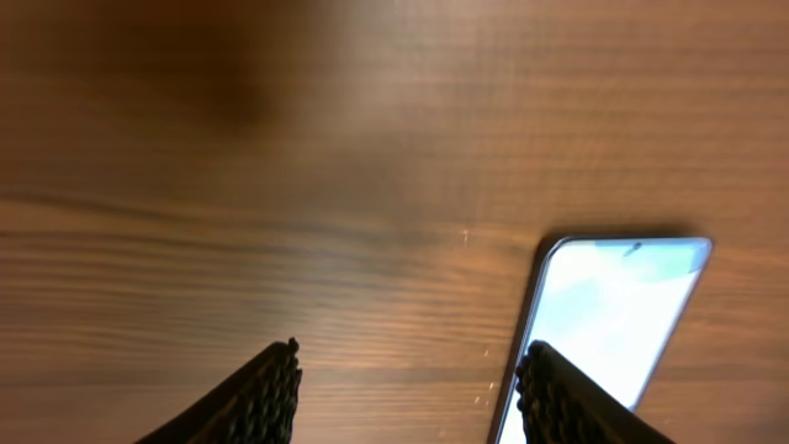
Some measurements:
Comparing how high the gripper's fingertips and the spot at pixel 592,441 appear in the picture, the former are higher.
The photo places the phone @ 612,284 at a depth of 176 mm.
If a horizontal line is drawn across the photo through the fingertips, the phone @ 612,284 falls above it.
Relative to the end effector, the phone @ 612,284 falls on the right.
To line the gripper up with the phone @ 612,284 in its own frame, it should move 96 mm right and 29 mm down.
